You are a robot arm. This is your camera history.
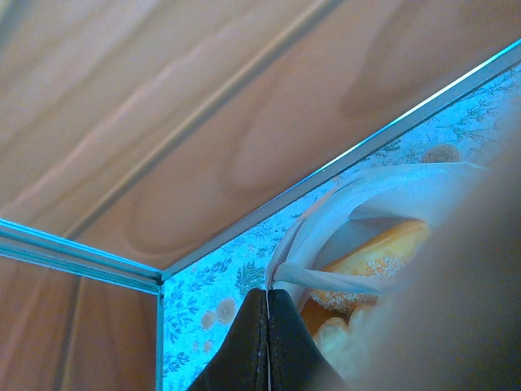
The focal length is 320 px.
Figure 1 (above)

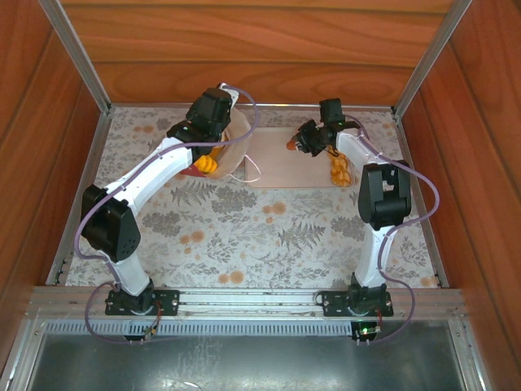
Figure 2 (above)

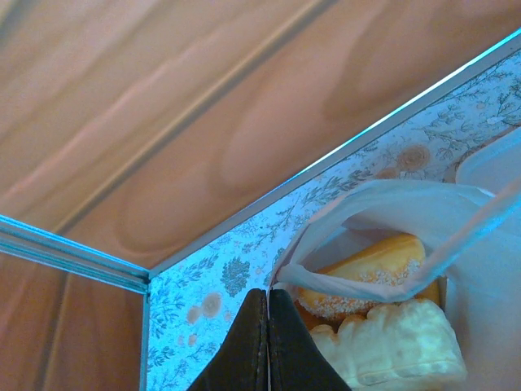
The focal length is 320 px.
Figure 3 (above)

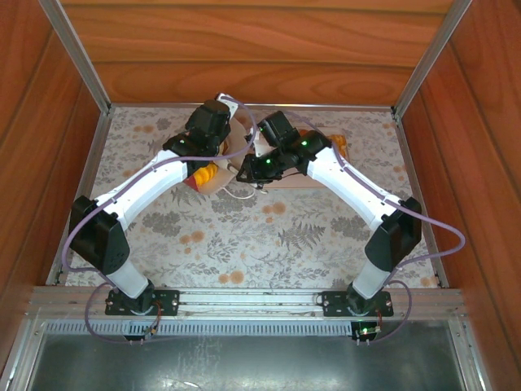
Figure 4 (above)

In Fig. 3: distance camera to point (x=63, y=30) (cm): 32.9
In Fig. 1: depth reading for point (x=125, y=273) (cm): 61.5
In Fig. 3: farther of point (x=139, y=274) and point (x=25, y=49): point (x=139, y=274)
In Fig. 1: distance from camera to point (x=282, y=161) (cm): 48.7
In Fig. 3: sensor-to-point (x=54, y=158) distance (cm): 43.7
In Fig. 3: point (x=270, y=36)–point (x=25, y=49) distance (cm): 26.7
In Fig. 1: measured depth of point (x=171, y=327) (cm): 53.8
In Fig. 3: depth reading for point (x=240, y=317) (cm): 7.4
